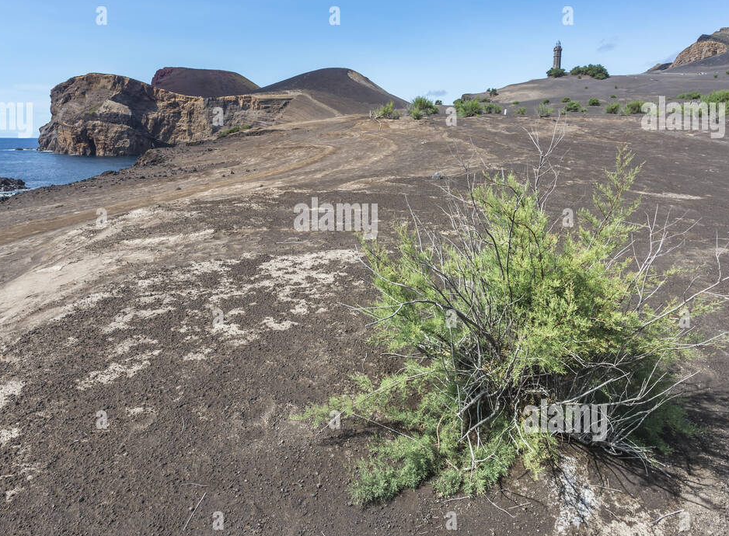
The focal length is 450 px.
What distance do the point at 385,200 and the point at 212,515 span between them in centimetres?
871

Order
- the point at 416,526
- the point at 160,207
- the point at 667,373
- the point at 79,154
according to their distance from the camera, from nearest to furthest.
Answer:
1. the point at 416,526
2. the point at 667,373
3. the point at 160,207
4. the point at 79,154

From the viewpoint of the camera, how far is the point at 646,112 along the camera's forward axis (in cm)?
2358

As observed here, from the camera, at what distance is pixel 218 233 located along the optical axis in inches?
326

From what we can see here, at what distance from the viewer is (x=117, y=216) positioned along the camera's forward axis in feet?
31.4

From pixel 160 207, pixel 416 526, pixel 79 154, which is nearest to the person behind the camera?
pixel 416 526

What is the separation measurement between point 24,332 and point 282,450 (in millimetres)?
3576

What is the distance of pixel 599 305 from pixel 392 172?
11410mm

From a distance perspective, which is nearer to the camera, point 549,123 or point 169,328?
point 169,328

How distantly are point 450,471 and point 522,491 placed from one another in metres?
0.46

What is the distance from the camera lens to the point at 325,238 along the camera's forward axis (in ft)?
25.7

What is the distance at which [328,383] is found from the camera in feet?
13.6

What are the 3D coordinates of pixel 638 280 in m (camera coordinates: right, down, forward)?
(2.09, 0.09, 3.62)

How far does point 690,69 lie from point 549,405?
228ft

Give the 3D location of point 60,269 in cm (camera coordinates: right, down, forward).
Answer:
(-474, 1, 675)

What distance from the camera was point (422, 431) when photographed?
3.53 meters

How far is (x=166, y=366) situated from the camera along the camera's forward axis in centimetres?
430

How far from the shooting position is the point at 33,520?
2.73 metres

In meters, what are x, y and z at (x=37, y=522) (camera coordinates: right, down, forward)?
(-2.03, 1.57, 2.72)

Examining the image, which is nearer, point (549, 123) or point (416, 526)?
point (416, 526)

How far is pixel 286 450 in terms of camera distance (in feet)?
11.1

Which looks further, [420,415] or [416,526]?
[420,415]

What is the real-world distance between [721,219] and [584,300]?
8059mm
